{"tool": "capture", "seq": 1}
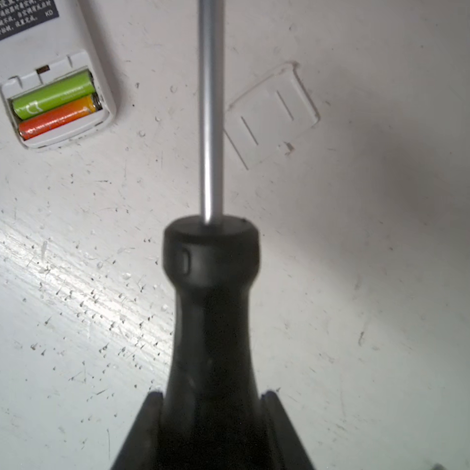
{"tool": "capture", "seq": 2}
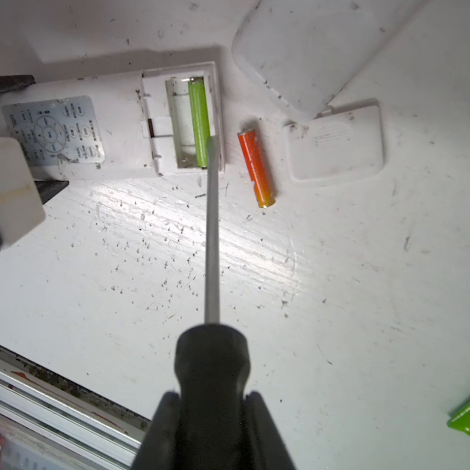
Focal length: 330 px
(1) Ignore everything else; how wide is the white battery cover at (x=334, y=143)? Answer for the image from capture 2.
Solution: Somewhere near 34 mm.
